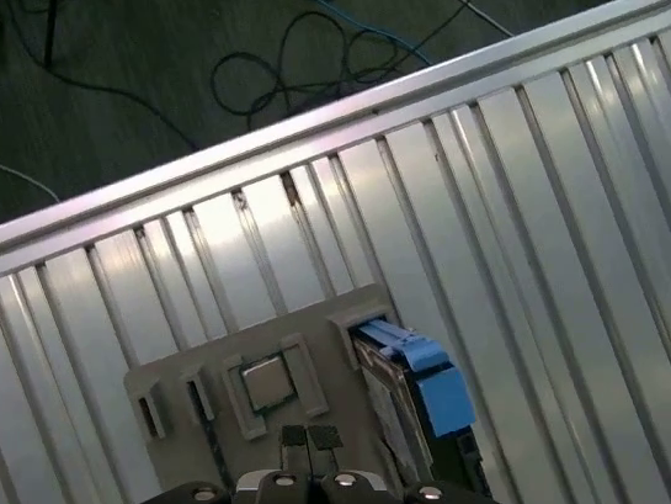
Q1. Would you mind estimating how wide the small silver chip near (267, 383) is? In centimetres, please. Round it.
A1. I'd estimate 3 cm.

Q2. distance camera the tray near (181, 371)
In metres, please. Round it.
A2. About 0.36 m from the camera.

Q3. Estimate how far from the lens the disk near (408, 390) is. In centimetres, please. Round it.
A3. It's about 22 cm away.

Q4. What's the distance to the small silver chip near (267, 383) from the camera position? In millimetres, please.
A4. It's about 357 mm away.

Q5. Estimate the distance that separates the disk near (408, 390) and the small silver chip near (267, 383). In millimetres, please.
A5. approx 153 mm

